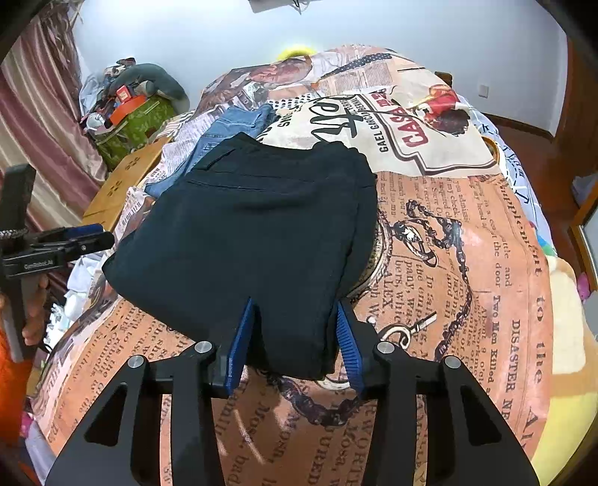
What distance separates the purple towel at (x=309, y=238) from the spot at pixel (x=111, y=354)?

Not in frame

